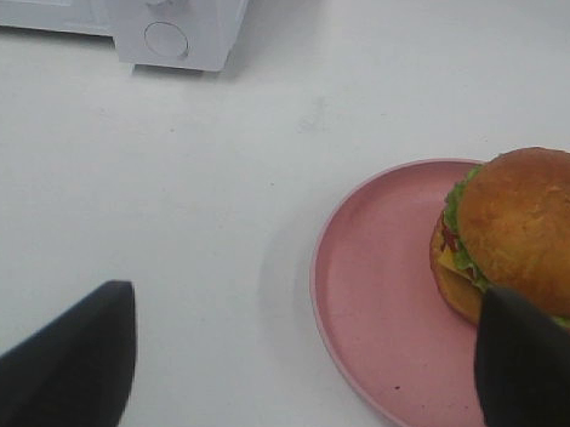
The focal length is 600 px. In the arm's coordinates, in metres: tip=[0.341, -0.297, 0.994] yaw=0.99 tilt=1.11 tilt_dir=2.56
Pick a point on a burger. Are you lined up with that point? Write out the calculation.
Burger: at (543, 223)
Where the gripper would land if it went straight down: below the picture
Gap right in the picture ≈ 0.129 m
Gap up in the picture ≈ 0.144 m
Picture right, in the arm's axes = (cos(yaw), sin(yaw)) = (cos(0.99), sin(0.99)) = (0.549, 0.836)
Picture up, in the arm's axes = (-sin(yaw), cos(yaw)) = (-0.836, 0.549)
Move = gap right × picture right + gap up × picture up = 0.129 × (0.549, 0.836) + 0.144 × (-0.836, 0.549) = (-0.050, 0.187) m
Target = tip + move = (0.341, -0.297) + (-0.050, 0.187) = (0.291, -0.110) m
Length of the move = √((-0.050)² + 0.187²) = 0.194 m
Lined up (within 0.02 m)? 0.194 ≥ 0.02, so no
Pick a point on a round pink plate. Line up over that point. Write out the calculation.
Round pink plate: at (380, 300)
Where the gripper would land if it went straight down: below the picture
Gap right in the picture ≈ 0.049 m
Gap up in the picture ≈ 0.147 m
Picture right, in the arm's axes = (cos(yaw), sin(yaw)) = (cos(0.99), sin(0.99)) = (0.549, 0.836)
Picture up, in the arm's axes = (-sin(yaw), cos(yaw)) = (-0.836, 0.549)
Move = gap right × picture right + gap up × picture up = 0.049 × (0.549, 0.836) + 0.147 × (-0.836, 0.549) = (-0.096, 0.122) m
Target = tip + move = (0.341, -0.297) + (-0.096, 0.122) = (0.245, -0.175) m
Length of the move = √((-0.096)² + 0.122²) = 0.155 m
Already lined up (within 0.02 m)? 0.155 ≥ 0.02, so no
